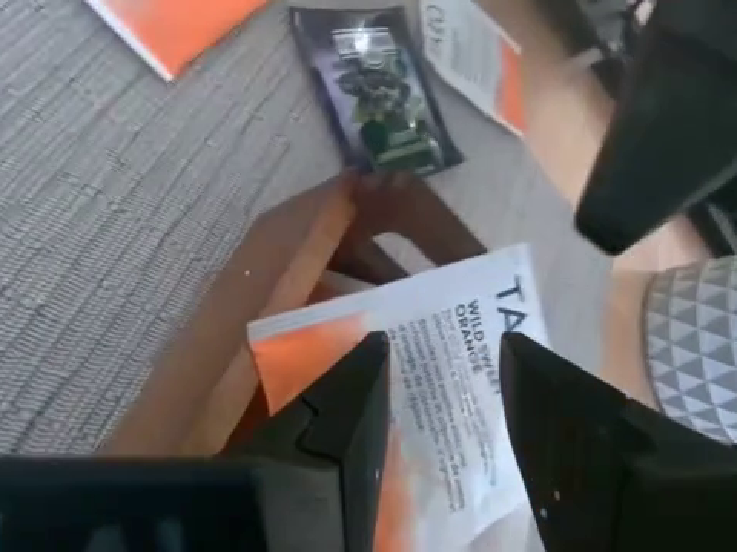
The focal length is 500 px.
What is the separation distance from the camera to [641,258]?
1.164 ft

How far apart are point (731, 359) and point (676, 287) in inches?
2.38

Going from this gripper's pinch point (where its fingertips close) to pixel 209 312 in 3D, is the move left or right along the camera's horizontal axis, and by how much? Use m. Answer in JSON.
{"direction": "left", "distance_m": 0.057}

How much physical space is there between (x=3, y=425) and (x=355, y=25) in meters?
0.177

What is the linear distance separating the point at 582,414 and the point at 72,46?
0.147m

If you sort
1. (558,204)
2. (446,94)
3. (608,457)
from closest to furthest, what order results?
(608,457)
(446,94)
(558,204)

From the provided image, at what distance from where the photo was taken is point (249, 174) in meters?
0.160

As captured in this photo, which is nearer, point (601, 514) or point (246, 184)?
point (601, 514)

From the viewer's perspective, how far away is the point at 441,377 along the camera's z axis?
0.115m

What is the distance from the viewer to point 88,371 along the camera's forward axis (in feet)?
0.403

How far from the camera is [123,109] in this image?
138mm

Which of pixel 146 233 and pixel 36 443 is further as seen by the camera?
pixel 146 233

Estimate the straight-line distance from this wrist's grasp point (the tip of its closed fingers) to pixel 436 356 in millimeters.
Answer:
7

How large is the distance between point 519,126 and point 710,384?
0.201m

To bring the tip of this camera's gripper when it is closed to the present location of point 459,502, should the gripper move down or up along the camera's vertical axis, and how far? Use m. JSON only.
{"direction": "down", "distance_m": 0.031}

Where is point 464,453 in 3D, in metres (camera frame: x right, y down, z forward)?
(0.022, 0.040, 0.113)

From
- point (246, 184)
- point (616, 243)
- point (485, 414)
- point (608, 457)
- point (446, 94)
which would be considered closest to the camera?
point (608, 457)

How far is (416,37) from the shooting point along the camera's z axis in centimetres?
22.5

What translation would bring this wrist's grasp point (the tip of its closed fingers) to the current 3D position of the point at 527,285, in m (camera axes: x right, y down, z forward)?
(0.029, -0.016, 0.028)

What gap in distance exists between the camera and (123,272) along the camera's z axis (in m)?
0.132

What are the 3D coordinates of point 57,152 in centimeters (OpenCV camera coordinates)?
(-7.7, -3.1, 12.6)

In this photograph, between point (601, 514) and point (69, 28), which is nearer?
point (601, 514)

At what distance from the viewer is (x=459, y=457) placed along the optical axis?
112 millimetres

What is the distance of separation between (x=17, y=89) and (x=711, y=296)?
362mm

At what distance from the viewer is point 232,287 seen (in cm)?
13.3

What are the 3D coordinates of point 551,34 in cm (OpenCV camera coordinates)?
(11.9, -15.6, 31.8)
